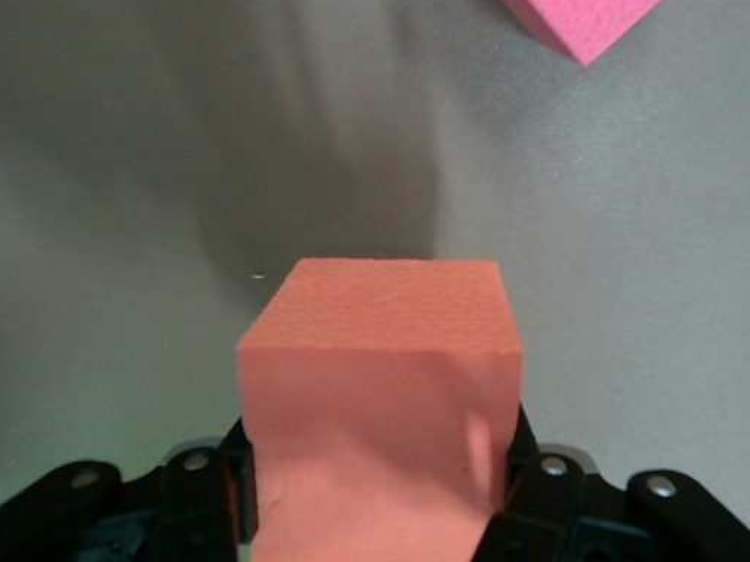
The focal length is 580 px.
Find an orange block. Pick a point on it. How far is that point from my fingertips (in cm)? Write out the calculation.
Where the fingertips would meet: pixel (390, 430), depth ~ 16.4 cm
Orange block: pixel (380, 366), depth ~ 11.2 cm
Forward = object depth - fingertip depth = 11.2 - 16.4 = -5.2 cm
Right of the fingertips ~ 0.1 cm
Down from the fingertips ~ -3.2 cm
Total distance = sqrt(forward**2 + right**2 + down**2) = sqrt((-5.2)**2 + 0.1**2 + (-3.2)**2) = 6.1 cm
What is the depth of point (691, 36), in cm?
19.0
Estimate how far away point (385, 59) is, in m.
0.189
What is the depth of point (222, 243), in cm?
21.1
